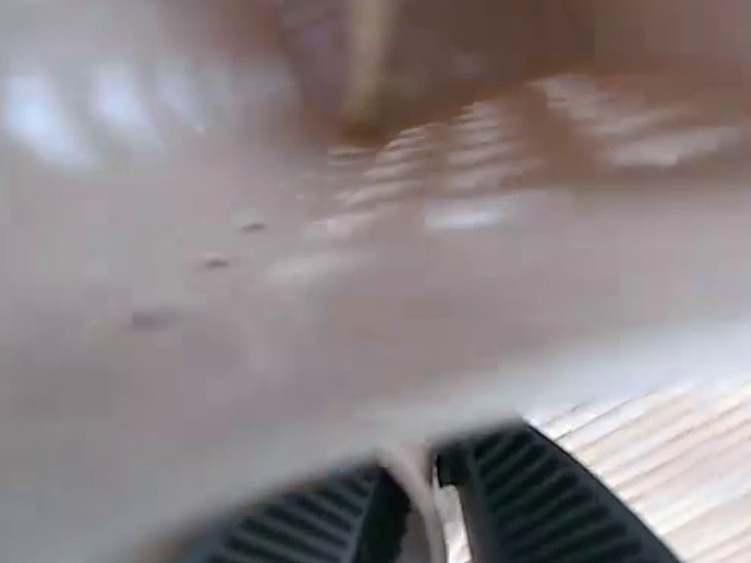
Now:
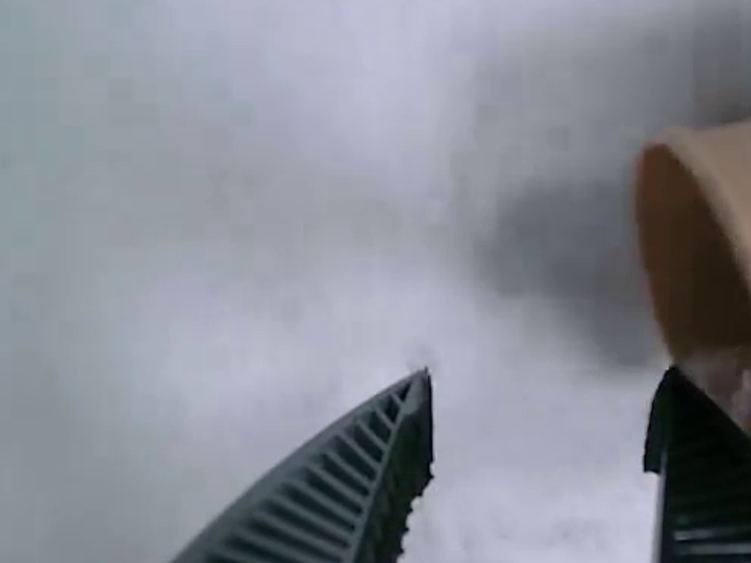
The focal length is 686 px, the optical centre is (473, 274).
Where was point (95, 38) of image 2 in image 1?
out of view
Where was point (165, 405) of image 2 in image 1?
out of view
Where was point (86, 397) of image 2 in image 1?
out of view
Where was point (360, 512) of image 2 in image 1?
on the gripper
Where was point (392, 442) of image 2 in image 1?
on the gripper
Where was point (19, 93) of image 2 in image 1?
out of view
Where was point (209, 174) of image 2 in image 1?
out of view
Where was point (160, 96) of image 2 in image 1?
out of view
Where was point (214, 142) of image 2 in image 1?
out of view
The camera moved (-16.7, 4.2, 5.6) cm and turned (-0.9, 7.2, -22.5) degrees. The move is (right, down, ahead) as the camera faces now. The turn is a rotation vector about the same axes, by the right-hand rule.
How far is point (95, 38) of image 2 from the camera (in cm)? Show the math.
Match in image 1: out of view, so can't triangulate
Estimated depth ≈ 14.6 cm
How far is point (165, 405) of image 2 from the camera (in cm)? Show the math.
Match in image 1: out of view, so can't triangulate
Estimated depth ≈ 17.3 cm
